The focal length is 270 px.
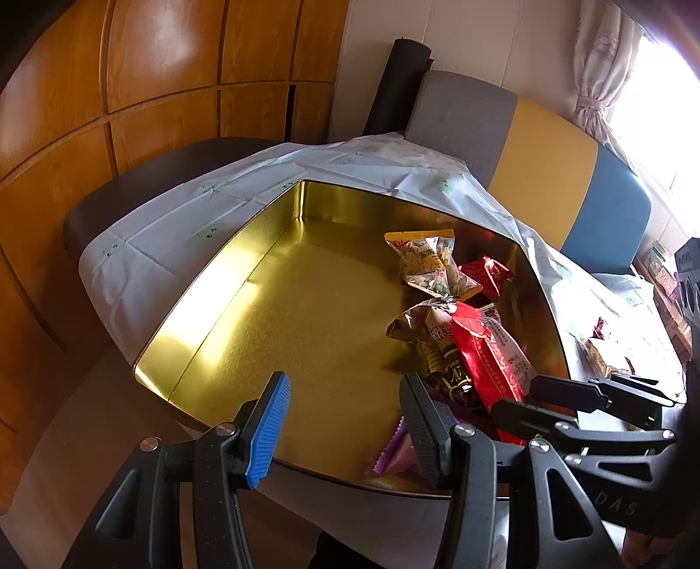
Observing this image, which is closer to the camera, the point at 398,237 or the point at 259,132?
the point at 398,237

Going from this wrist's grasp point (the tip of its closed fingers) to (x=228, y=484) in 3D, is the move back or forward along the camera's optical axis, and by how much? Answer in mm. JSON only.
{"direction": "back", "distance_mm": 78}

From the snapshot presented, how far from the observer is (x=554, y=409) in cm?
12.8

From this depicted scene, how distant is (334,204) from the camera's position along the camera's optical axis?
298 millimetres

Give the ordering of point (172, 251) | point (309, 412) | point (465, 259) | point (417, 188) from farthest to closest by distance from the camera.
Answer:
1. point (417, 188)
2. point (465, 259)
3. point (172, 251)
4. point (309, 412)

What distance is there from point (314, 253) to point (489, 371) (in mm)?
197

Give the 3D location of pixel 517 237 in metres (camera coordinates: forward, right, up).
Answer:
(0.376, 0.293, 0.115)

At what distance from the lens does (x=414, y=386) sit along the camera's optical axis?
10.2cm

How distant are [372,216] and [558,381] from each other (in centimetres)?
25.1

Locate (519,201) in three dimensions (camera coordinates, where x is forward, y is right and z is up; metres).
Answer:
(0.784, 0.650, 0.387)

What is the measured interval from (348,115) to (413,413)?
1.494 metres

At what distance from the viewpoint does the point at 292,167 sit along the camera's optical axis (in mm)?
438

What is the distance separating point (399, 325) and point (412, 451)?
8.6cm

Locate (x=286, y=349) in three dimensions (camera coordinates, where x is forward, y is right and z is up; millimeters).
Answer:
(191, -41, -31)

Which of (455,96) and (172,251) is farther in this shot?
(455,96)

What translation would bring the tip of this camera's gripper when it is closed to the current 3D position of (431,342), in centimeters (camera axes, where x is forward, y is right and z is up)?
(4.0, 5.8, 1.0)

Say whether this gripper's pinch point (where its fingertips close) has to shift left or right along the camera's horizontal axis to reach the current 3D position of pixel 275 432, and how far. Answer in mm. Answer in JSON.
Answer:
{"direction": "left", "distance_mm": 25}

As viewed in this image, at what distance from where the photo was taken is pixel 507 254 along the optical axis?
27.3 centimetres

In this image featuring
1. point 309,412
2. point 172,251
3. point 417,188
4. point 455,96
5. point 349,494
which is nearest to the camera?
point 349,494

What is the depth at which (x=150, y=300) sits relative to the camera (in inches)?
8.02

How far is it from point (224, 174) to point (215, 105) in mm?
485

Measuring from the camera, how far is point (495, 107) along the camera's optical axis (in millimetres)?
663

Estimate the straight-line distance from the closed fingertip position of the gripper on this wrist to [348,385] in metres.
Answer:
0.052

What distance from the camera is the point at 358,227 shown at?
0.309 m

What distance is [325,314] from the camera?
0.218 meters

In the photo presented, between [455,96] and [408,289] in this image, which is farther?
[455,96]

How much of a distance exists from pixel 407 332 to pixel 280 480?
0.128 meters
